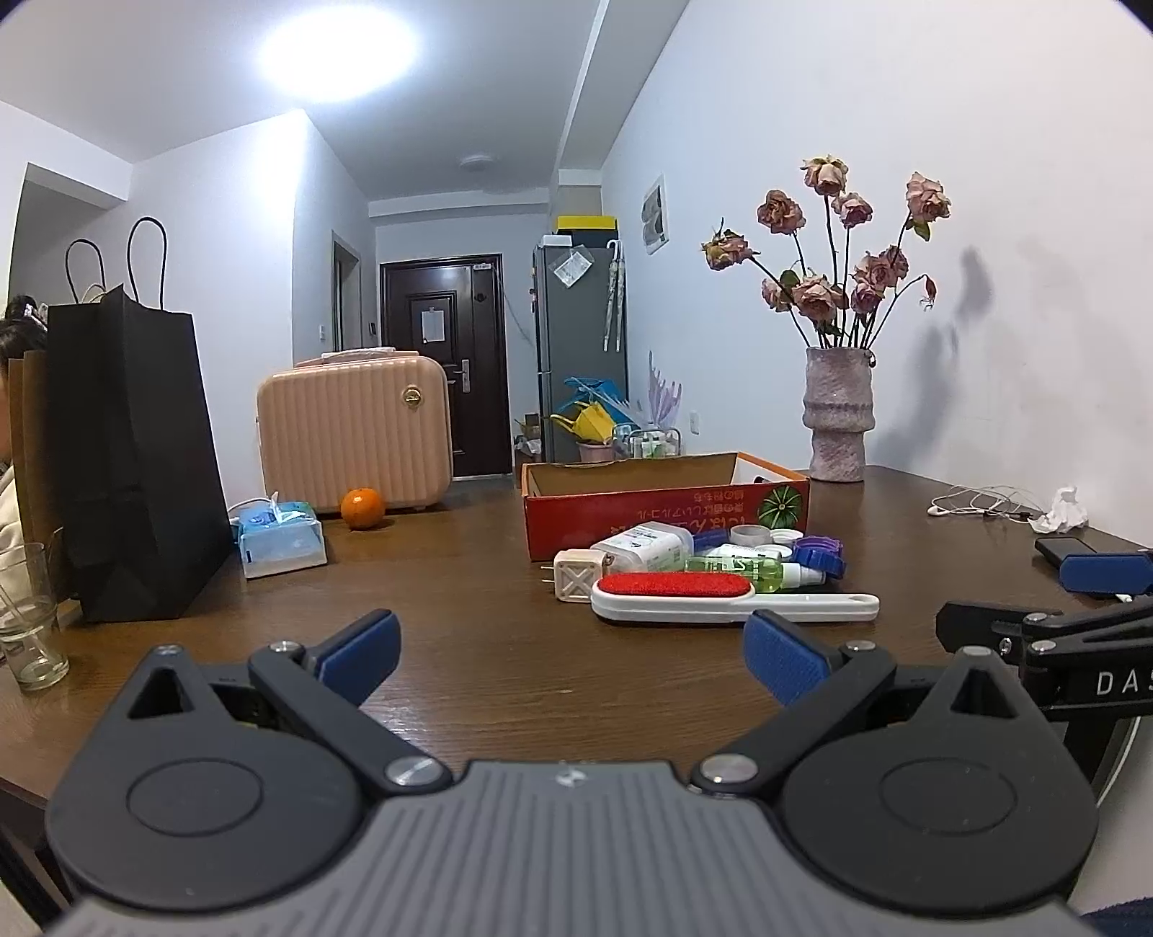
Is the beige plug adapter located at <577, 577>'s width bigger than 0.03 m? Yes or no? Yes
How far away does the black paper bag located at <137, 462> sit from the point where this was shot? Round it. Roughly 38 cm
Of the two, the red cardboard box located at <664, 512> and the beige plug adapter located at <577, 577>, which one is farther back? The red cardboard box
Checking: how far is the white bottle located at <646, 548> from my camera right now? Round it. Roughly 48 cm
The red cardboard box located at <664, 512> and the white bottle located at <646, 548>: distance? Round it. Roughly 11 cm
